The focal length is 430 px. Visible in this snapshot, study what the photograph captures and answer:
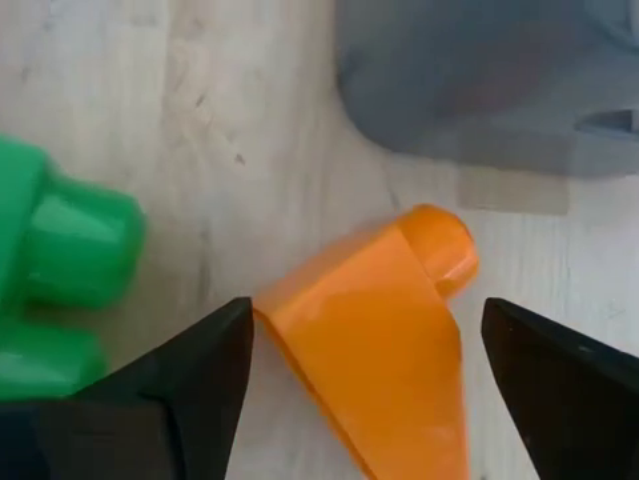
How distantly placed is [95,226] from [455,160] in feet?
0.351

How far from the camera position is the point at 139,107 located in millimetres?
115

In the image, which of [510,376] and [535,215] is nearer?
[510,376]

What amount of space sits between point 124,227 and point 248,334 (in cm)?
3.5

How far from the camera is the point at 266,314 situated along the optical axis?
9.6 centimetres

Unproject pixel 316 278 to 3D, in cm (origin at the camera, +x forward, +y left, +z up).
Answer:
(10.1, 0.1, -0.9)

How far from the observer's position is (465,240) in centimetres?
11.4

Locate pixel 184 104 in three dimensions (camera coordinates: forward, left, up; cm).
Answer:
(11.9, 3.7, 3.7)

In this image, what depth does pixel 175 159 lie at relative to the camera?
0.384ft

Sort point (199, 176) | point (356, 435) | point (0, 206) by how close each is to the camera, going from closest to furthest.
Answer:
1. point (0, 206)
2. point (356, 435)
3. point (199, 176)

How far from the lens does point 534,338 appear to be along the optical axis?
3.20 inches

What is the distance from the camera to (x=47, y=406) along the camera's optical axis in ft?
0.131

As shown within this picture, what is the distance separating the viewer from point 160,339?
0.372 feet

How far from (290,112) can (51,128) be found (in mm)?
63

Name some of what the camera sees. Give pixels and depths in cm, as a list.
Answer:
- orange block [376,332]: 10.0 cm
- green block [9,267]: 7.8 cm

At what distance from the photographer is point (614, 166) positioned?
132mm

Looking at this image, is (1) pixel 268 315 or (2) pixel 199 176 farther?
(2) pixel 199 176
